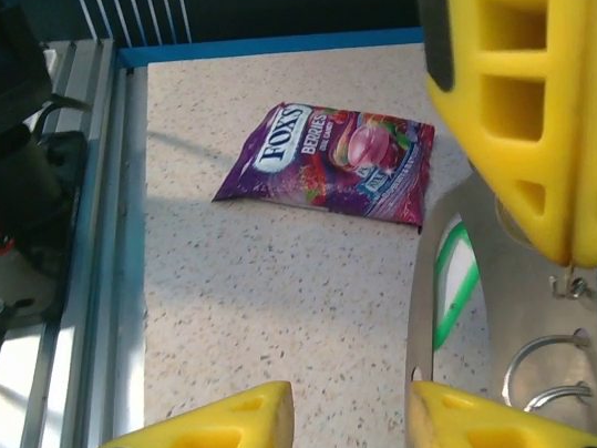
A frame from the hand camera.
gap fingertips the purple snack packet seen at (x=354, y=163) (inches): 11
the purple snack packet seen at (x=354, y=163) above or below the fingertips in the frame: above
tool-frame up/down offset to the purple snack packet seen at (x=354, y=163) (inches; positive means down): 1
